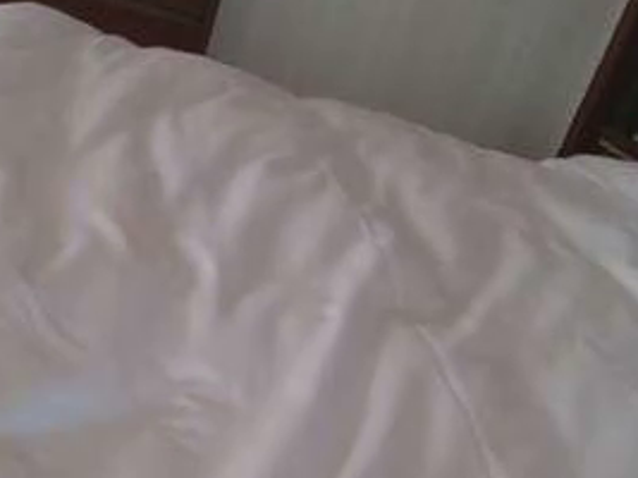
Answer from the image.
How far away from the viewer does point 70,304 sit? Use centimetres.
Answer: 61.8 centimetres
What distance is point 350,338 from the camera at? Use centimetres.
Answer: 72.1 centimetres
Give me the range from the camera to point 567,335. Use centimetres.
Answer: 91.7 centimetres
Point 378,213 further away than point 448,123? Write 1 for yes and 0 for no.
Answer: 0
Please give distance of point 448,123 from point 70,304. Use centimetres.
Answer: 332.3 centimetres
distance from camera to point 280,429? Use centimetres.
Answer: 58.0 centimetres
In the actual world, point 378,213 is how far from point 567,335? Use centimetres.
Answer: 25.3 centimetres
